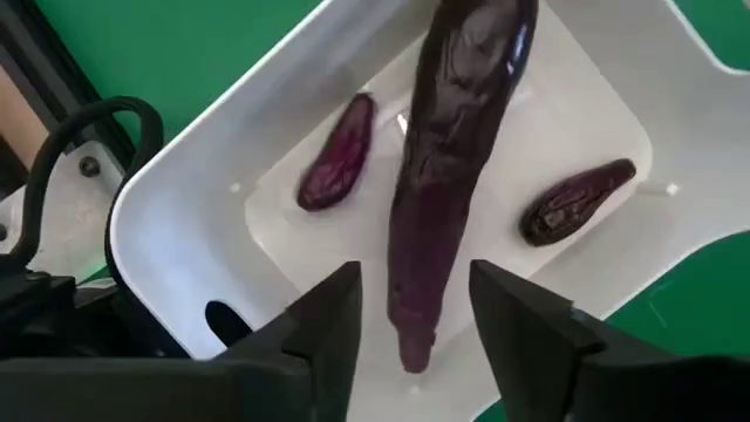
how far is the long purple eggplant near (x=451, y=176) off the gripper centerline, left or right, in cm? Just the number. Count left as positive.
-1.8
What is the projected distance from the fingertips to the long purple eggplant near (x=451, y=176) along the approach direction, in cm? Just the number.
4.8
